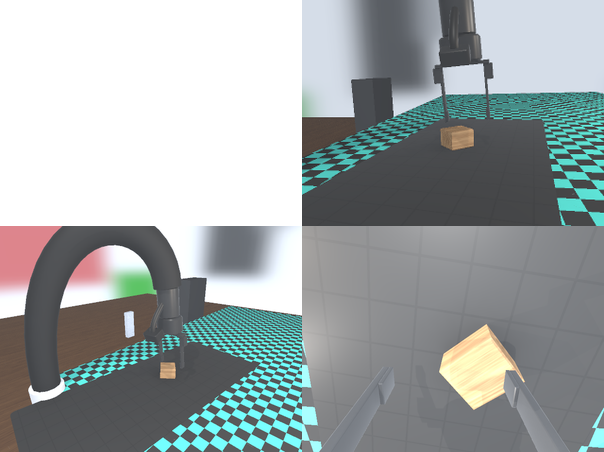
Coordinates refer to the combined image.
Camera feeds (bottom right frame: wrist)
Pixel column 563, row 397 or pixel column 494, row 291: which one is farther away from the camera? Reply in plain English.
Out of pixel column 563, row 397 and pixel column 494, row 291, the one further from the camera is pixel column 563, row 397.

Camera distance of pixel column 481, row 288? Round it. Reply in plain English.
Pixel column 481, row 288 lies at roughly 14cm from the camera.

Between the block at column 478, row 367 and pixel column 408, row 316, what's the distance? Round it. Reply in plain English.
Measured point to point, the block at column 478, row 367 and pixel column 408, row 316 are 7cm apart.

